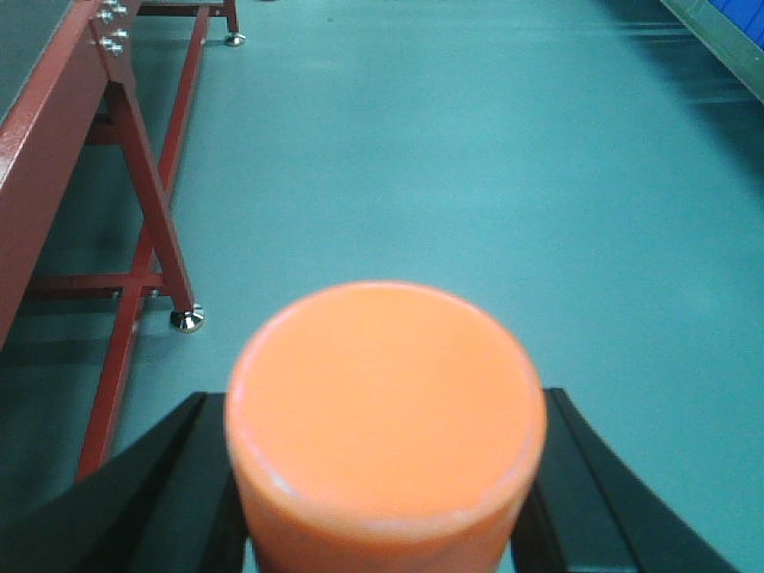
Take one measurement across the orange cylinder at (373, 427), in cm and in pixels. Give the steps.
Real size: about 4.8 cm
Edges: (226, 427), (546, 427)
Apparent size = 546 - 226 = 320 px
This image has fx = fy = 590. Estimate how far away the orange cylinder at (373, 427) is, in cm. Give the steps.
Distance = focal length * real size / apparent size = 590 * 4.8 / 320 = 8.8 cm
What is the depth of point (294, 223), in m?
1.628
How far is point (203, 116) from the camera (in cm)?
201.2
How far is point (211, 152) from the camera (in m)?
1.867
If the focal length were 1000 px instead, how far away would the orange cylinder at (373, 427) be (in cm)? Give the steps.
Distance = focal length * real size / apparent size = 1000 * 4.8 / 320 = 15.0 cm
